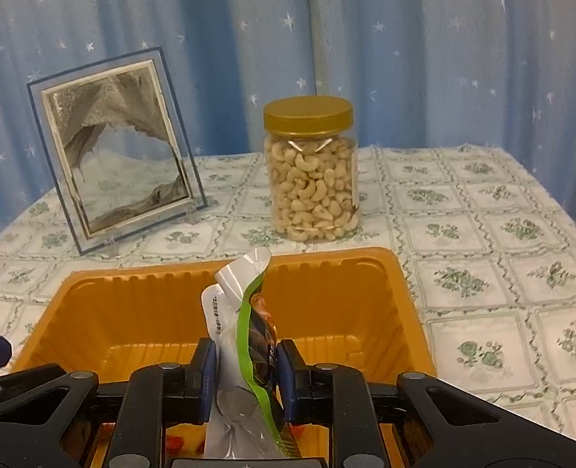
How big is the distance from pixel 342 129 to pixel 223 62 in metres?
0.386

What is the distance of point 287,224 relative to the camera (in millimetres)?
430

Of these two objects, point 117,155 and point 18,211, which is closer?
point 117,155

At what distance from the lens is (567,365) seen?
0.246m

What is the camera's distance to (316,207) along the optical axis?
40.8cm

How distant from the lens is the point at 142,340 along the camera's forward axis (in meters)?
0.315

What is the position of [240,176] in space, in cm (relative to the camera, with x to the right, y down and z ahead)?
(-7.1, -8.7, 60.1)

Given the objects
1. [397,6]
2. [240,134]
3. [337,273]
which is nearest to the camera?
[337,273]

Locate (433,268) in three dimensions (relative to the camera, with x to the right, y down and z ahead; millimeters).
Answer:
(140, 32, 366)

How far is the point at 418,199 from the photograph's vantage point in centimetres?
48.5

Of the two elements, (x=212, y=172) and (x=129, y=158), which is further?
(x=212, y=172)

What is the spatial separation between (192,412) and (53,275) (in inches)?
16.24

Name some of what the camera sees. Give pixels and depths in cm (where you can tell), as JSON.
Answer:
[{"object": "white-and-green snack pouch", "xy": [241, 337]}, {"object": "orange tray", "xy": [150, 311], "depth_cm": 30.5}]

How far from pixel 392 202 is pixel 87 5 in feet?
2.057

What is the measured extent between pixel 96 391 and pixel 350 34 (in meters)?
0.649

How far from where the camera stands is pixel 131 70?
1.401 ft

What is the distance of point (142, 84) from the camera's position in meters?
0.436

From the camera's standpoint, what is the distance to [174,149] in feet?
1.544
